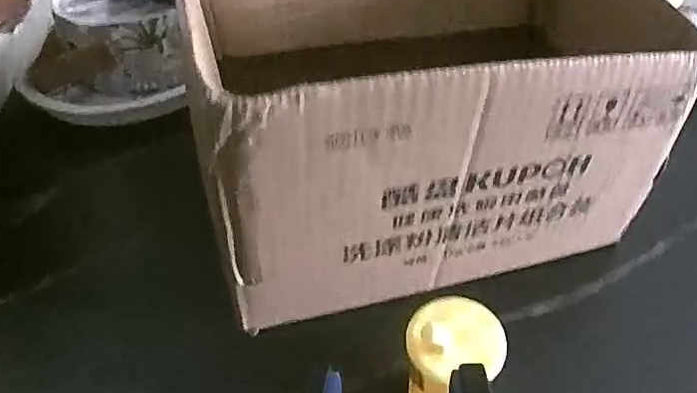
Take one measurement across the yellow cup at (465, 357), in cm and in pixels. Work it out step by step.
Physical span ~ 4.0 cm
Endpoints: (409, 361), (505, 355)
Apparent span = sqrt((505 - 409)**2 + (361 - 355)**2) = 96 px
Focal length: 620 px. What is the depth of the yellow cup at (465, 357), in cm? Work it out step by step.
Distance = focal length * physical span / apparent span = 620 * 4.0 / 96 = 25.8 cm
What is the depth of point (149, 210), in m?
0.356
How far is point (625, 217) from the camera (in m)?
0.343
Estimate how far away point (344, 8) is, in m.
0.325
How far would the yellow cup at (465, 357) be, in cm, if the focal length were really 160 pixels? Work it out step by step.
Distance = focal length * physical span / apparent span = 160 * 4.0 / 96 = 6.7 cm
